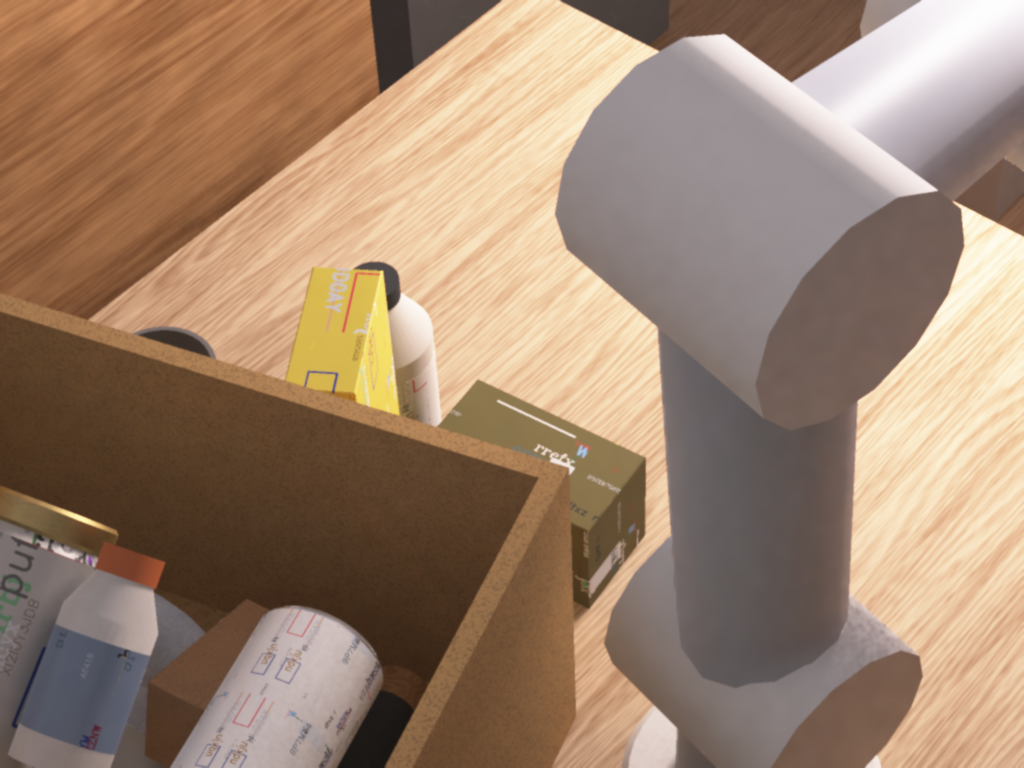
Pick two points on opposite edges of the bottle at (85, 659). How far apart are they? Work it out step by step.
Physical span: about 4.6 cm
Edges: (47, 646), (141, 679)
Apparent span = sqrt((141 - 47)^2 + (679 - 646)^2) = 100 px
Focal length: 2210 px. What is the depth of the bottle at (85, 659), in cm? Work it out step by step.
Depth = focal length * physical span / apparent span = 2210 * 4.6 / 100 = 101.7 cm
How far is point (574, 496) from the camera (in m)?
1.245
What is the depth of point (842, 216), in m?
0.773
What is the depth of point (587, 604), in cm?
128.1
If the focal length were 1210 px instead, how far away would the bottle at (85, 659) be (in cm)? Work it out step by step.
Depth = focal length * physical span / apparent span = 1210 * 4.6 / 100 = 55.7 cm
